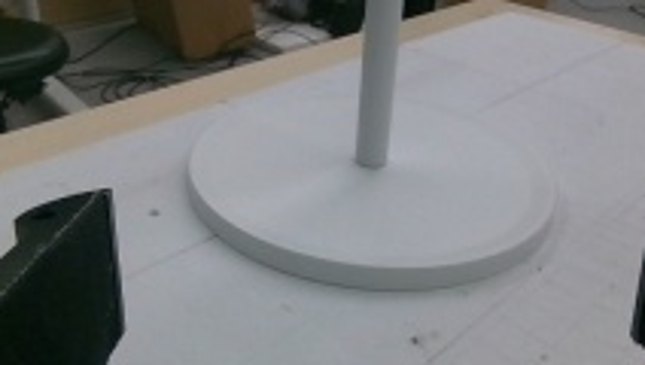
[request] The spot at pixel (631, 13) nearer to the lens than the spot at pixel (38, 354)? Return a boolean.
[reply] false
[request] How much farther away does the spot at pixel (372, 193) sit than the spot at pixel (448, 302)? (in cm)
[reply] 5.7
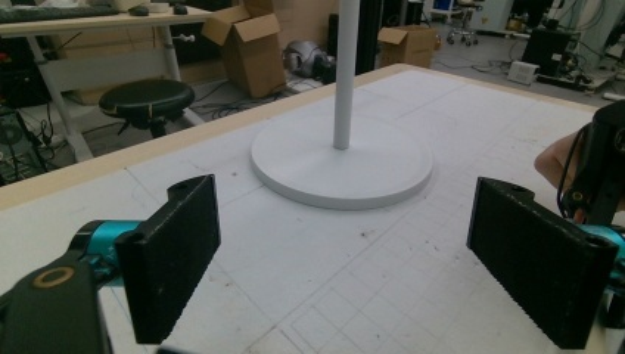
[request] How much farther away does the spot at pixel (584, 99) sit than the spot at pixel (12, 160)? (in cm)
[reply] 126.0
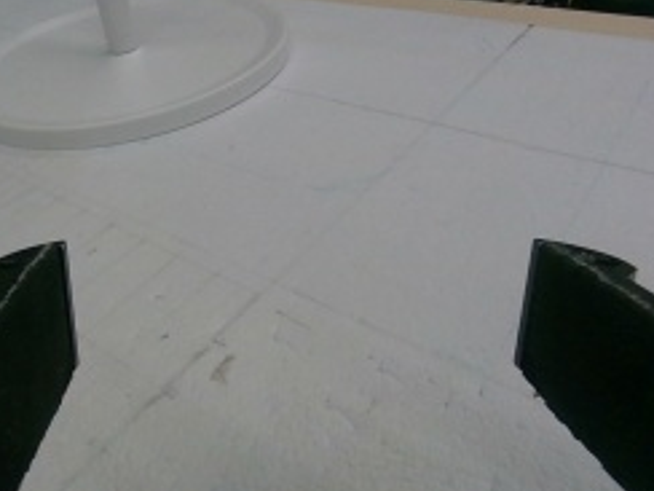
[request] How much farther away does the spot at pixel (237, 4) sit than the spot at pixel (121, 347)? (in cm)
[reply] 22.5
